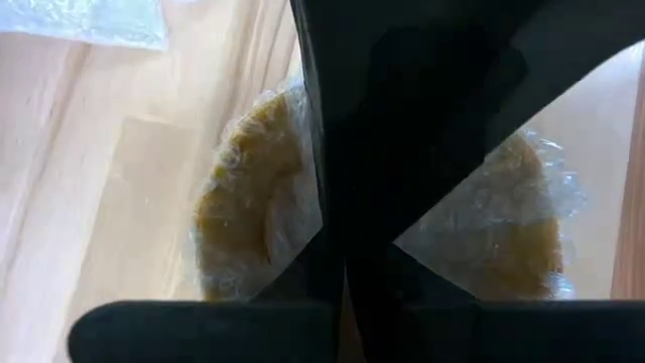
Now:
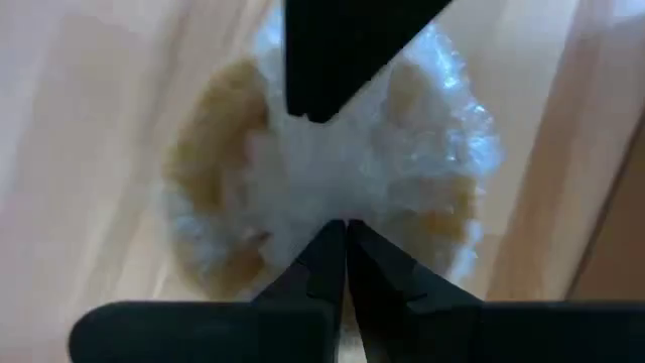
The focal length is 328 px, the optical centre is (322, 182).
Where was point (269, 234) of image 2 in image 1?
hidden
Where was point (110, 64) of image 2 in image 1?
[158, 162]
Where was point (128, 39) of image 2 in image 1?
[173, 138]
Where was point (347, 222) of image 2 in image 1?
moved
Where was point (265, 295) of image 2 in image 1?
on the gripper
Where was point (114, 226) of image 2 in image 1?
hidden
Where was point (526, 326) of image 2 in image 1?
on the gripper
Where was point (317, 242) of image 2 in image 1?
on the gripper
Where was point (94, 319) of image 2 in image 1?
on the gripper
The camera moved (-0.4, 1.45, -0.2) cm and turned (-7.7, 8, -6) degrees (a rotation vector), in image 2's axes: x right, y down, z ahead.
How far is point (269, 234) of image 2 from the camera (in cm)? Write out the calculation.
In image 1: hidden, so can't triangulate
Estimated depth ≈ 10.7 cm
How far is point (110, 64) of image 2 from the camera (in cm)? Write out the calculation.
In image 1: (158, 162)
Lens distortion: small
Corrected for the turn = (158, 162) rotated by (7.7, -8, 6) degrees = (97, 92)
Shift in y = 92 - 64 = 28 px
Pixels from centre = 92 - 182 = -90 px
Depth = (focal length * move down - pixels from centre * move ahead) / shift = (328 * 1.45 - (-90) * (-0.2)) / 28 = (475.6 - 18) / 28 = 457.6 / 28 = 16.3 cm
